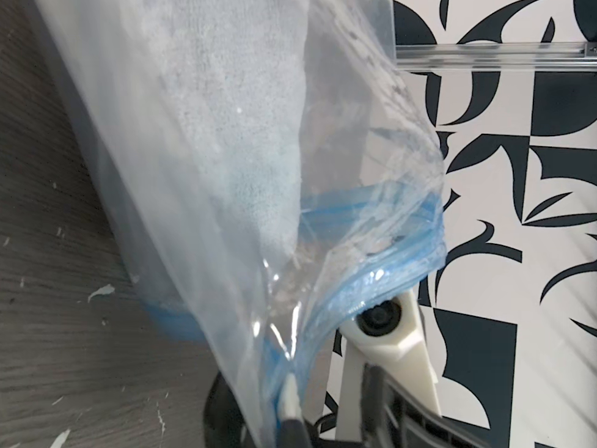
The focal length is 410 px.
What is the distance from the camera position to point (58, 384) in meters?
0.163

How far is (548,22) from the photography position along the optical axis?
76.3 centimetres

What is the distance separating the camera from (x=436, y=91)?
87.7 cm

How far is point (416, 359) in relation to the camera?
19.0cm

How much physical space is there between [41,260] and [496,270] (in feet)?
2.493

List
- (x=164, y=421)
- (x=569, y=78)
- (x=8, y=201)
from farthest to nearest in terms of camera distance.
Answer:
(x=569, y=78), (x=164, y=421), (x=8, y=201)

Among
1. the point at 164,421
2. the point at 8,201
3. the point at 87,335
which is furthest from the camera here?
the point at 164,421

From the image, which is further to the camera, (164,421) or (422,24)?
(422,24)

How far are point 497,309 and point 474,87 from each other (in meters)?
0.414

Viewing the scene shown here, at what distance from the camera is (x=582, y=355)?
697 millimetres

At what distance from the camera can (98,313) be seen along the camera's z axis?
0.593 ft

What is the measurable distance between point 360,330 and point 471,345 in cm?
62.8

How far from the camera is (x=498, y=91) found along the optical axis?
842mm

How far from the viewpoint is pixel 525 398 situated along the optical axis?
27.60 inches

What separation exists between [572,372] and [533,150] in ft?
1.193

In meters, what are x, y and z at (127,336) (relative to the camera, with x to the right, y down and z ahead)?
(-0.087, 0.053, 0.202)

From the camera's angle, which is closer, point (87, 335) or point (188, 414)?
point (87, 335)

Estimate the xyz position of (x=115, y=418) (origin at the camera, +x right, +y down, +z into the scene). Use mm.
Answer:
(-92, 91, 200)

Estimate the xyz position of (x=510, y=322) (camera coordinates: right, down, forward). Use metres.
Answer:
(0.357, 0.156, 0.735)

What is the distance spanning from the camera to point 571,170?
2.532 ft

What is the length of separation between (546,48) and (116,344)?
2.971 feet

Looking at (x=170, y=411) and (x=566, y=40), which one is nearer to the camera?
(x=170, y=411)

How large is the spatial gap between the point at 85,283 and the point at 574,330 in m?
0.771
